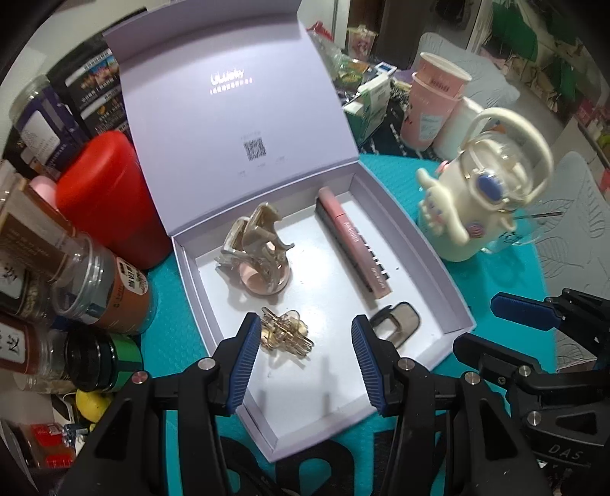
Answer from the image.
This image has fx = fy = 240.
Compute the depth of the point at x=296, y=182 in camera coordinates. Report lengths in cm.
23.2 cm.

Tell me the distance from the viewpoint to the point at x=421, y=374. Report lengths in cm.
6.8 cm.

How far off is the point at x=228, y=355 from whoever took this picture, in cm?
8.5 cm.

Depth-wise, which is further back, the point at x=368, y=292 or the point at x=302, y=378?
The point at x=368, y=292.

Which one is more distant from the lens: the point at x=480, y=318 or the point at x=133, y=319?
The point at x=480, y=318.

